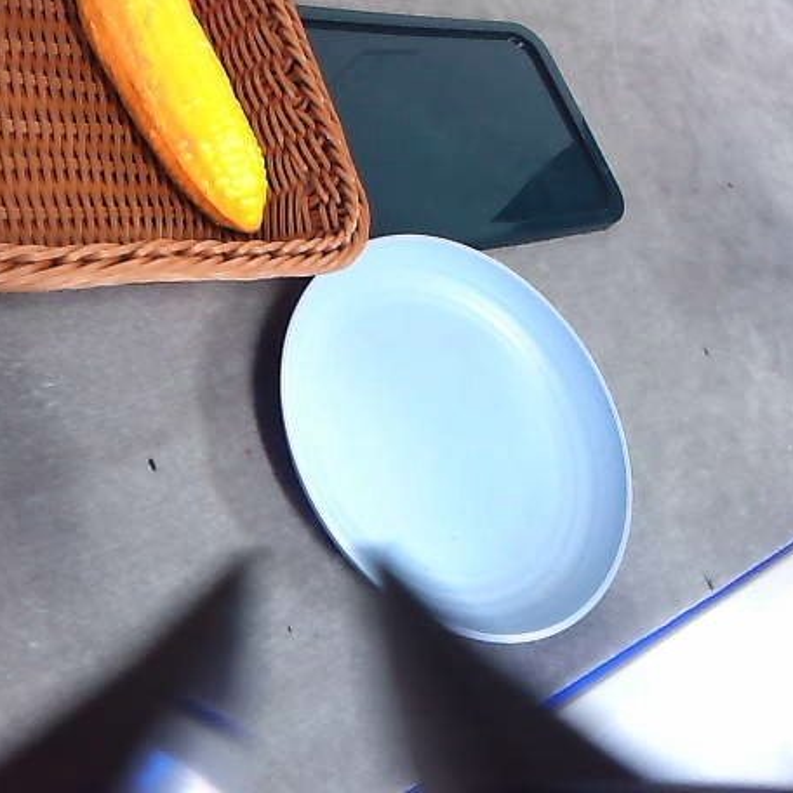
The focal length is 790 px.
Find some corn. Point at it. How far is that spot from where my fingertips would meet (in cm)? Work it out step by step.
Where the fingertips would meet: at (318, 566), depth ≈ 12.3 cm
Corn: at (173, 86), depth ≈ 33.1 cm
Forward = object depth - fingertip depth = 33.1 - 12.3 = 20.8 cm
Right of the fingertips ≈ -5.9 cm
Down from the fingertips ≈ -15.1 cm
Total distance = √(forward² + right² + down²) = √(20.8² + (-5.9)² + (-15.1)²) = 26.4 cm
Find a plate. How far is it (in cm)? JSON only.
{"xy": [451, 433], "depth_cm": 39.9}
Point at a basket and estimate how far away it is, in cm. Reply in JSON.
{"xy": [93, 259], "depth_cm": 26.8}
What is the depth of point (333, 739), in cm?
31.1
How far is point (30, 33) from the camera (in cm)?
35.9
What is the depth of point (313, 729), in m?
0.309
